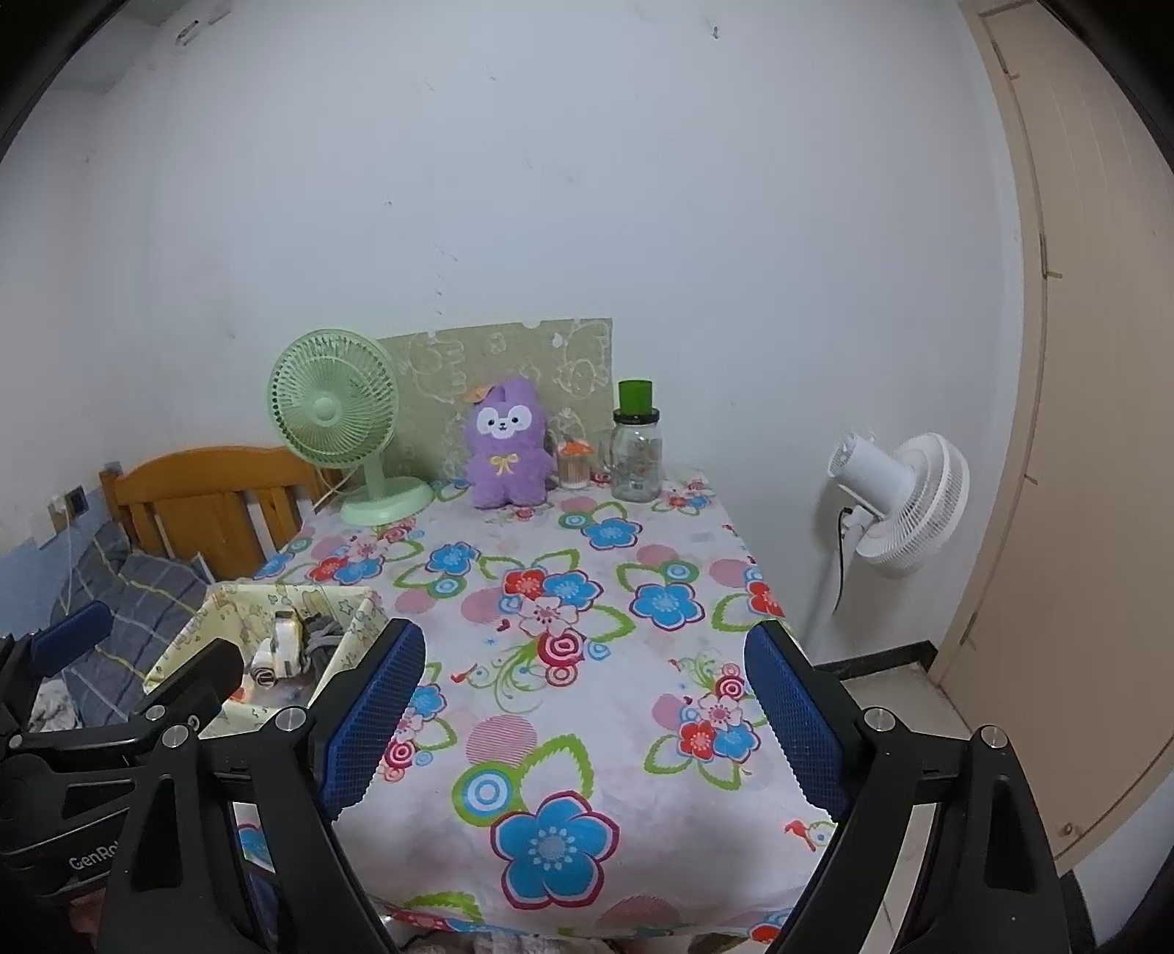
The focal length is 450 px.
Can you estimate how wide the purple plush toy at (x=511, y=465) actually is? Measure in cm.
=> about 12.8 cm
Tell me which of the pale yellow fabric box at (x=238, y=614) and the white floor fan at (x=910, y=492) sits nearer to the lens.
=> the pale yellow fabric box
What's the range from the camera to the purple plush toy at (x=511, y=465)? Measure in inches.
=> about 27.9 in
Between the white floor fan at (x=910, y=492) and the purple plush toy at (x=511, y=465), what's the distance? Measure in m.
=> about 0.705 m
